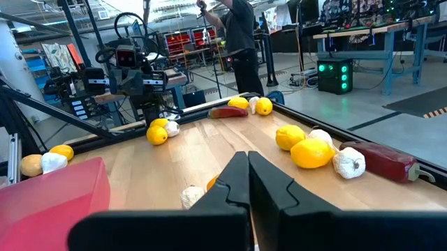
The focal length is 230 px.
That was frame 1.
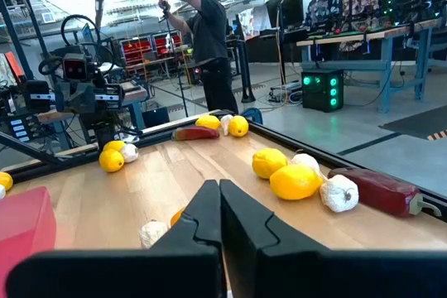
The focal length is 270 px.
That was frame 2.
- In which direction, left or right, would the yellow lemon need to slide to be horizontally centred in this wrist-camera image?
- right
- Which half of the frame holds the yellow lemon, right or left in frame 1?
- left
